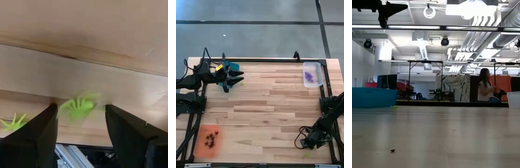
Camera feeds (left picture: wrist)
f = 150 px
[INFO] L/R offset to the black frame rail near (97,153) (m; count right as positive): 0.024
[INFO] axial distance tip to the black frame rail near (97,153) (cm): 5.3
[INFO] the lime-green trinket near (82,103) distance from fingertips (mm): 8
